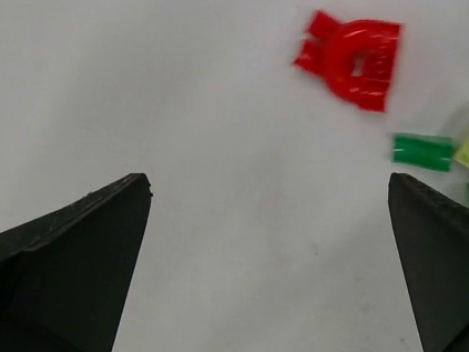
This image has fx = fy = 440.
The red lego lies roughly 114 mm from the fingertips.
